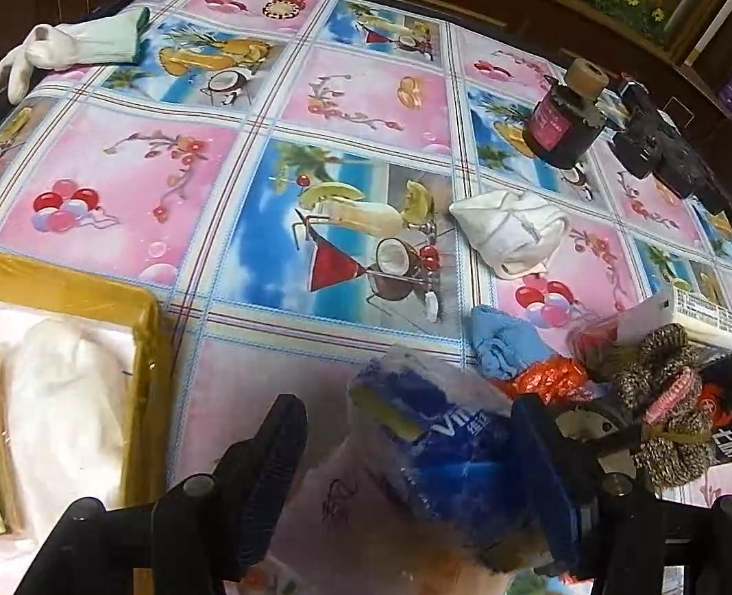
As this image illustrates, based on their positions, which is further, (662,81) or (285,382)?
(662,81)

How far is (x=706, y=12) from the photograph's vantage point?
0.74 m

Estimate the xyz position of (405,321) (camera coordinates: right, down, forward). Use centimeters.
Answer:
(2.0, 1.2, 21.2)

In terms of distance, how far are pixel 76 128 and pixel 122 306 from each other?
172mm

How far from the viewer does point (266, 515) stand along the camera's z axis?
82 mm

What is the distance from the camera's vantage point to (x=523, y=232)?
0.663ft

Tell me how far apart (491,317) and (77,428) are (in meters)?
0.18

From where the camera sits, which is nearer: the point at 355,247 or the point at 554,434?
the point at 554,434

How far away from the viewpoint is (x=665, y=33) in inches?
34.42

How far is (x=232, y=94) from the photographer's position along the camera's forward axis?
274 millimetres

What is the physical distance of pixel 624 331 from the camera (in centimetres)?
18.3

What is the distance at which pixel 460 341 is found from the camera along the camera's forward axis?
0.21 metres

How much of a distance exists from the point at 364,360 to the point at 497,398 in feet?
0.27

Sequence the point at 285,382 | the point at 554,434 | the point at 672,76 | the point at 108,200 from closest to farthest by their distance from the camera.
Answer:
the point at 554,434 < the point at 285,382 < the point at 108,200 < the point at 672,76

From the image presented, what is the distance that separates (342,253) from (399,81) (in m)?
0.20

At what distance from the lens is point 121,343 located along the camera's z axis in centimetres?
15.1

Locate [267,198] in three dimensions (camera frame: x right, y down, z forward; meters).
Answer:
(-0.057, -0.056, 0.233)

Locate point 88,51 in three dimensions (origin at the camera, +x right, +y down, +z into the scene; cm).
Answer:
(-22.6, -19.1, 23.8)

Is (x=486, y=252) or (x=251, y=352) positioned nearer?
(x=251, y=352)

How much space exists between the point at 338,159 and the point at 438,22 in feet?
1.02

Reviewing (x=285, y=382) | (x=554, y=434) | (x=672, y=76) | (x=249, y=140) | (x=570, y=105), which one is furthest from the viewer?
(x=672, y=76)

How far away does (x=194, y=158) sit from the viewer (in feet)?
0.77

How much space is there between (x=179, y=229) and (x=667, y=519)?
233 mm
